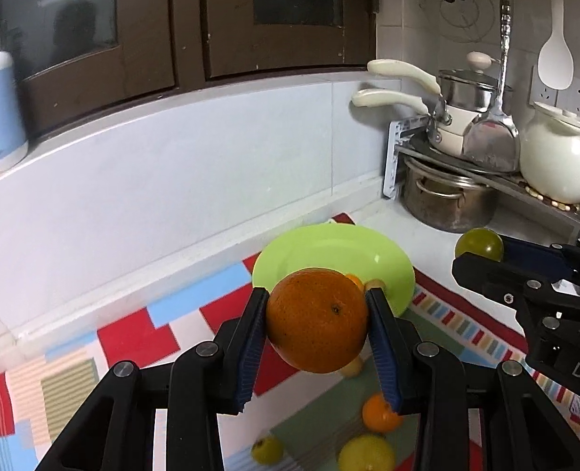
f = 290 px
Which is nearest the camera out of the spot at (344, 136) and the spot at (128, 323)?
the spot at (128, 323)
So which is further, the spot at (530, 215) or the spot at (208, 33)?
the spot at (530, 215)
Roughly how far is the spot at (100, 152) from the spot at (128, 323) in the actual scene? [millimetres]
approx. 224 millimeters
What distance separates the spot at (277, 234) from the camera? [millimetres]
approx. 457 millimeters
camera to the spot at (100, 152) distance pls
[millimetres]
approx. 262 millimeters
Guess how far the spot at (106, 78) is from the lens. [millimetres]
approx. 273 millimeters
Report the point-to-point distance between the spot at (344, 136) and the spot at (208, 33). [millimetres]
approx. 279 millimeters
